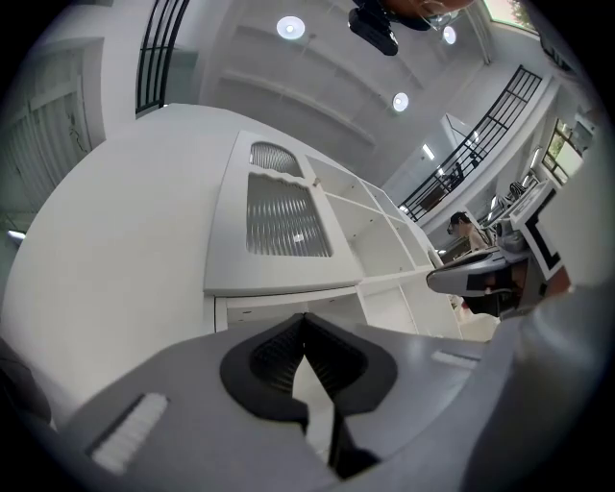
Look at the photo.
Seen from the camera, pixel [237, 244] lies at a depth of 21.6 cm.
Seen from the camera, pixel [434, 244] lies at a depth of 443.2 cm.
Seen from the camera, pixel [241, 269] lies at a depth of 19.7 cm.
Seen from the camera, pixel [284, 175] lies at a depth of 40.1 cm.
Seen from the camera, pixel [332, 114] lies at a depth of 321.0 cm.
